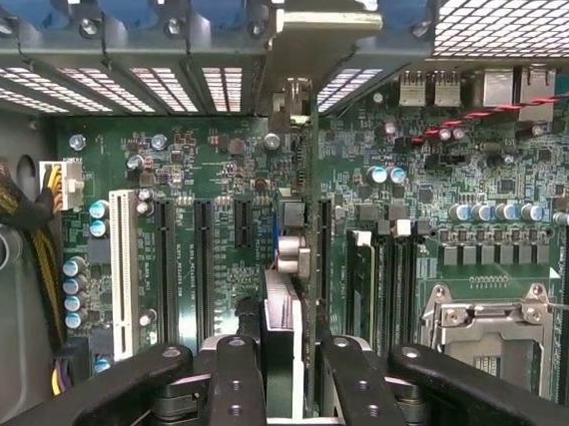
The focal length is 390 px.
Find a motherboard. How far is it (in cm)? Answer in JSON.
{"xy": [441, 240], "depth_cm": 21.2}
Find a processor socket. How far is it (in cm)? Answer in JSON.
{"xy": [503, 338], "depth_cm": 21.1}
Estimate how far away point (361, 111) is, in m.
0.206
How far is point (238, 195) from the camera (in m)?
0.206
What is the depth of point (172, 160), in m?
0.203
